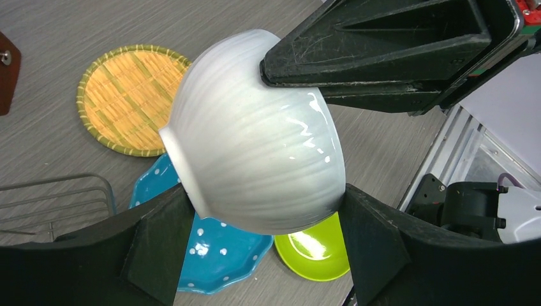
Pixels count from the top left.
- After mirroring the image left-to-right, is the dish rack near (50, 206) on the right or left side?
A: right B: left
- A
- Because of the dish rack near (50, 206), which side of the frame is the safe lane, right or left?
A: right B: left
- A
